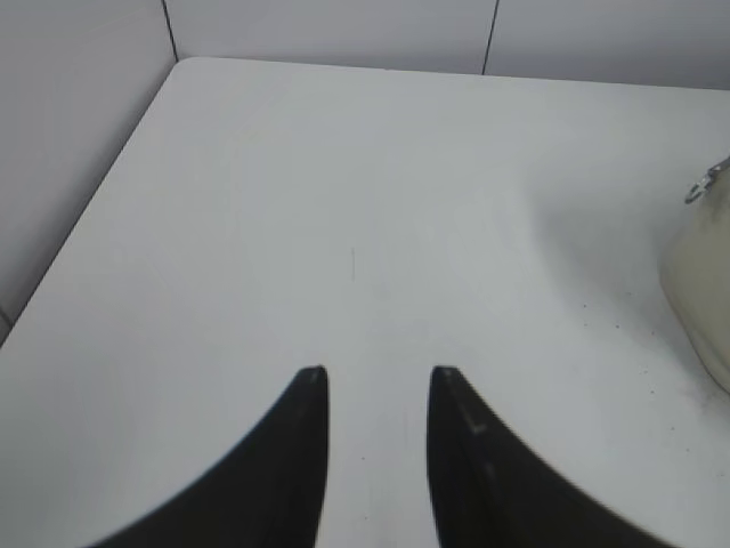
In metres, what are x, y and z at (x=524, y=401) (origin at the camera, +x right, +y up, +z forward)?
(0.111, -0.102, 0.394)

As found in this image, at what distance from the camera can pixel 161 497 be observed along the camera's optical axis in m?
0.343

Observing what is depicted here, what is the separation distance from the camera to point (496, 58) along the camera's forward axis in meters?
0.724

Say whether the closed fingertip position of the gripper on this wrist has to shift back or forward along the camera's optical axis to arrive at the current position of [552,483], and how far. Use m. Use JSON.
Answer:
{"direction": "back", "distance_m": 0.044}

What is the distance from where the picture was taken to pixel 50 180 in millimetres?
497

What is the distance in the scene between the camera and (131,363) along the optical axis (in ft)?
1.334

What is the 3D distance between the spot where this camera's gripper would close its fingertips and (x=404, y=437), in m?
0.268

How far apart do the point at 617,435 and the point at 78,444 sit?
0.354 metres

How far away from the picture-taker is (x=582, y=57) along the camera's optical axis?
2.367 ft

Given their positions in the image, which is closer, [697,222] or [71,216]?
[697,222]

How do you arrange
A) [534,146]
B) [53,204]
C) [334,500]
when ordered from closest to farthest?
[334,500]
[53,204]
[534,146]

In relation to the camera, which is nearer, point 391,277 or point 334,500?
point 334,500

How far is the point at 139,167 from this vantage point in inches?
22.12

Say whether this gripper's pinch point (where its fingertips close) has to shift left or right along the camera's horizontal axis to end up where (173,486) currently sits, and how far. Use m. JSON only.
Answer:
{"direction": "left", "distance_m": 0.120}

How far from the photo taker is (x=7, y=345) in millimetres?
415

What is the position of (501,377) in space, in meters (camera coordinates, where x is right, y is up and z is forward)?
(0.098, -0.088, 0.406)

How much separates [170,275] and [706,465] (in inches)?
16.22

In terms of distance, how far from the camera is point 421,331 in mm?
432

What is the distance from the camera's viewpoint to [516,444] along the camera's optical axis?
87 millimetres

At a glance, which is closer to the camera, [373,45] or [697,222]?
[697,222]

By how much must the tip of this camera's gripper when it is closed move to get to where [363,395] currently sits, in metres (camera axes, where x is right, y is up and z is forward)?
(-0.004, -0.063, 0.274)

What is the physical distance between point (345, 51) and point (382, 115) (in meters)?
0.138

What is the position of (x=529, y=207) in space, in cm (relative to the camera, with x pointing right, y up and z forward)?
(15.7, 4.6, 53.7)

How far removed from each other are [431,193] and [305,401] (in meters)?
0.463

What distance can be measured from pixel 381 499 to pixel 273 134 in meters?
0.399

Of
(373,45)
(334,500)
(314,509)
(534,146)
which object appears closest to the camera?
(314,509)

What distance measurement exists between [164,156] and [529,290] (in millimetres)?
380
